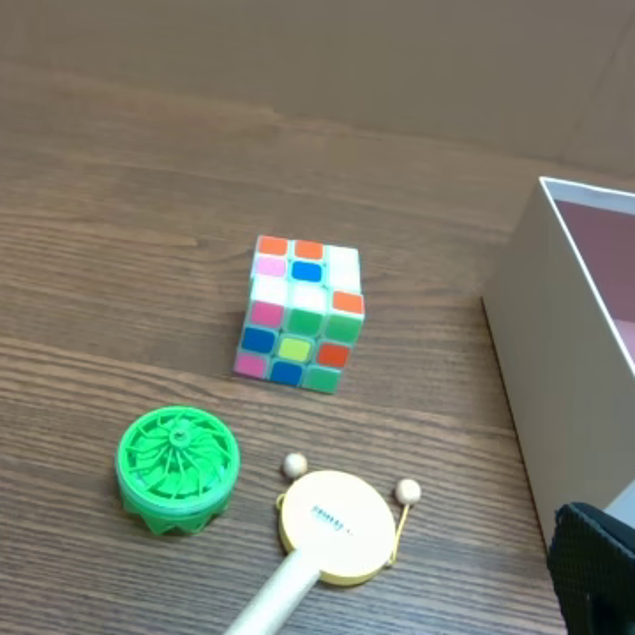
### Someone facing the camera is told to glance toward the green round toy. With 12 o'clock straight ahead, should they glance nearer 3 o'clock or 9 o'clock?
3 o'clock.

### If you sort the green round toy and the wooden handle by negative x ascending, which is at index 0, the wooden handle or the green round toy?
The wooden handle.

